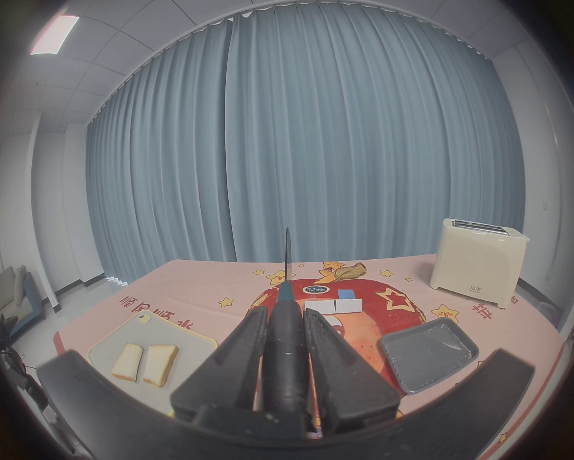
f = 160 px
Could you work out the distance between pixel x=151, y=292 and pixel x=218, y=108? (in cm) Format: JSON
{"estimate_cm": 117.1}

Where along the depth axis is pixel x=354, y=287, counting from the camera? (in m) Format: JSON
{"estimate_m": 0.361}

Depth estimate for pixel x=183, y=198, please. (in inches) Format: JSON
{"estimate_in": 43.3}

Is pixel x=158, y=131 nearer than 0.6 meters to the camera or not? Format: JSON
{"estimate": false}

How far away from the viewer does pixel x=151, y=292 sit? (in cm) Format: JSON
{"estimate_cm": 35.4}

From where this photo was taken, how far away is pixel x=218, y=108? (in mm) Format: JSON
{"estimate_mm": 867}

